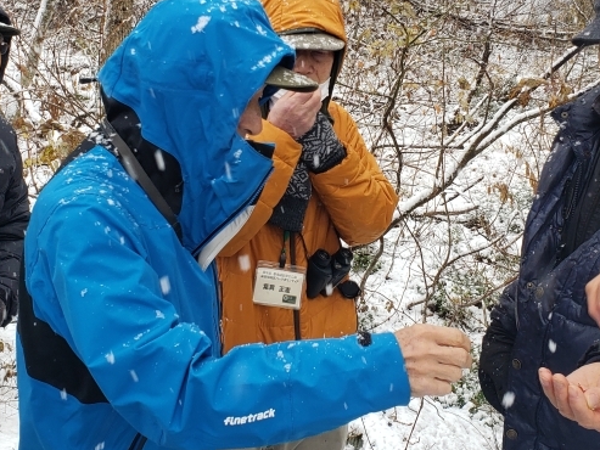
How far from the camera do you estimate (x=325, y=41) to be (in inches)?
96.9

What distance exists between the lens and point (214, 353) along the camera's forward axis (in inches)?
63.9

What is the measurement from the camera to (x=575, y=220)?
1.95m

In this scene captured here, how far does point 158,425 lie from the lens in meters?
1.28

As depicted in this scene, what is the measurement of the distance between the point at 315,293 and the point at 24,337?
3.84 feet

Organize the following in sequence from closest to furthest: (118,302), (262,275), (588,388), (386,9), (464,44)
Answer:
1. (118,302)
2. (588,388)
3. (262,275)
4. (386,9)
5. (464,44)

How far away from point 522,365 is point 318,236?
2.76 ft

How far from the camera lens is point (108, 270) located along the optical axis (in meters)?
1.28

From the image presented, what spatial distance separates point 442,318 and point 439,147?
164 centimetres

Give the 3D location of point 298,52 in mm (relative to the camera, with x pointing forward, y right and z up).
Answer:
(2448, -5, 638)

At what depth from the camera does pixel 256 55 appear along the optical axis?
143cm

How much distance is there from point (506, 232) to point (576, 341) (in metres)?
3.51

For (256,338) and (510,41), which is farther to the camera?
(510,41)

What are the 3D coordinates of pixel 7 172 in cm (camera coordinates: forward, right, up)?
(266, -116, 21)

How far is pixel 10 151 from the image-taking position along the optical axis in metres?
2.72

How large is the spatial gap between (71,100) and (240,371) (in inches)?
160

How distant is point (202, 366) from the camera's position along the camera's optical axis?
1267 mm

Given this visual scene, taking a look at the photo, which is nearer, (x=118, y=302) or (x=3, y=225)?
(x=118, y=302)

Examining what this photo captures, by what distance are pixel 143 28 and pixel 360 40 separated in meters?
5.25

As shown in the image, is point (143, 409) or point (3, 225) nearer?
point (143, 409)

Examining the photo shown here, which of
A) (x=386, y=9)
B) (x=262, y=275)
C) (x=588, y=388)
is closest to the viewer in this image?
(x=588, y=388)

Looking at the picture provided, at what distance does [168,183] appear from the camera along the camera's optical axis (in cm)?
150

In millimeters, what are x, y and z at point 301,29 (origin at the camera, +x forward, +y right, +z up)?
(2435, 4, 722)
